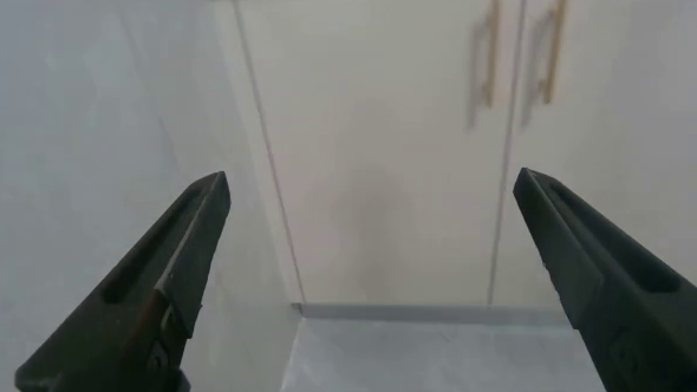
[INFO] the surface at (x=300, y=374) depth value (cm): 85.5
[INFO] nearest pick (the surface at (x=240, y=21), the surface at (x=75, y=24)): surface at (x=75, y=24)
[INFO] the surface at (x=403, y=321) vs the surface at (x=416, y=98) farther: surface at (x=403, y=321)
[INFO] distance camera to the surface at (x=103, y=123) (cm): 39.0
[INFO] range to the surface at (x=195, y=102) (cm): 53.9
